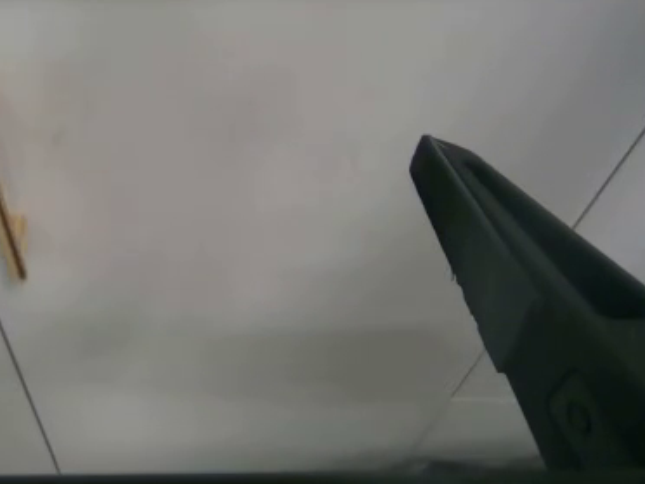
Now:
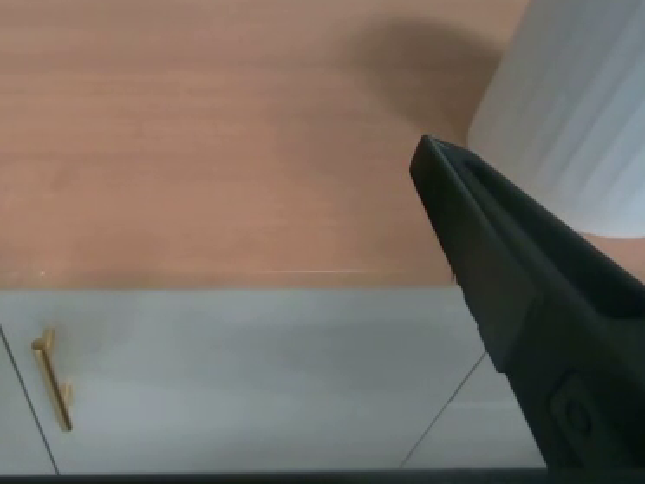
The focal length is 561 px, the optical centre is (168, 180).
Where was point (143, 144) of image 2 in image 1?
out of view
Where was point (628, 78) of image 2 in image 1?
out of view
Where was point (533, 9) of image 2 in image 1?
out of view
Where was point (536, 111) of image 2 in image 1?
out of view
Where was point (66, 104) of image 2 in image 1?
out of view
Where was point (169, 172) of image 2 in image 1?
out of view
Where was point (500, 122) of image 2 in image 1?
out of view
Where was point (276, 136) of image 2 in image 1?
out of view
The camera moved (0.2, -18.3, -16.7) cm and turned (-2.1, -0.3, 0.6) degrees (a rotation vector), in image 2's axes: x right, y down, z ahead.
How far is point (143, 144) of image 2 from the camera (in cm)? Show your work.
Match in image 1: out of view, so can't triangulate
Estimated depth: about 46.7 cm
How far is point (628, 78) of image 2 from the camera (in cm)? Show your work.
Match in image 1: out of view, so can't triangulate
Estimated depth: about 32.5 cm
